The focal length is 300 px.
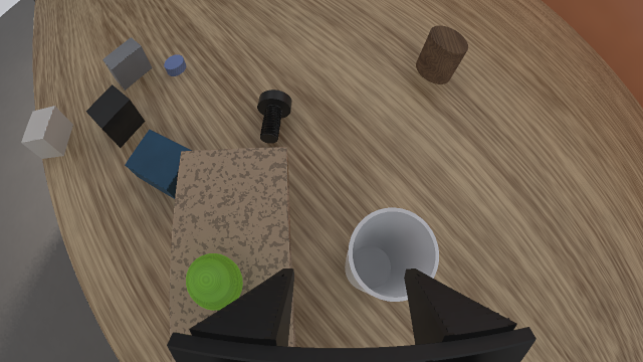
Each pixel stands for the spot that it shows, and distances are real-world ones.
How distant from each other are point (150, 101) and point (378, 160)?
301mm

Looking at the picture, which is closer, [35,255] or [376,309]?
[376,309]

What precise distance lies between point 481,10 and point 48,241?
1.93 meters

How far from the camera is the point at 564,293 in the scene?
281 mm

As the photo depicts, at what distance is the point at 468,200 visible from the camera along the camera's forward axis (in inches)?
12.63

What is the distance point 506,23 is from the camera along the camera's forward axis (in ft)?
1.59

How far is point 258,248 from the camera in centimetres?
22.0

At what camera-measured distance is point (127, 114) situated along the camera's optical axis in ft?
0.97

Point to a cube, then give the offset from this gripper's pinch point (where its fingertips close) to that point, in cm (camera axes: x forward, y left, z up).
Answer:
(116, 116), offset (16.8, 24.5, 11.1)

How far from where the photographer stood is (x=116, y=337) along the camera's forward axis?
9.17 inches

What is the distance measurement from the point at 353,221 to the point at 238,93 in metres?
0.21

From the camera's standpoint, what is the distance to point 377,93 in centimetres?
37.0

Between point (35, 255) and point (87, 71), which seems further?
point (35, 255)

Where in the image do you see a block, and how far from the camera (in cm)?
(157, 162), 27.6 cm

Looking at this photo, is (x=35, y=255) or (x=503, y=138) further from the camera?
(x=35, y=255)

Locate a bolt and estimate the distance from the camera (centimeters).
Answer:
(272, 113), 31.4 centimeters

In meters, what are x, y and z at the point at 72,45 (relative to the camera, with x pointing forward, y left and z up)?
(0.388, 0.466, 0.253)

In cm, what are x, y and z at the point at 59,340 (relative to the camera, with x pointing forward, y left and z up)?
(89.6, 123.8, -75.3)

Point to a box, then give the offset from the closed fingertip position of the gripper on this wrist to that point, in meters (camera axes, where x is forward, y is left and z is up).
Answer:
(229, 221), offset (0.112, 0.083, 0.005)

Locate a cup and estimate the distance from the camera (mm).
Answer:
[390,252], 279 mm

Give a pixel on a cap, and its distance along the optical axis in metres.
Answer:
(175, 65), 0.351 metres

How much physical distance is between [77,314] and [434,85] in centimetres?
158.4

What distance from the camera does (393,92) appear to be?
0.37 meters
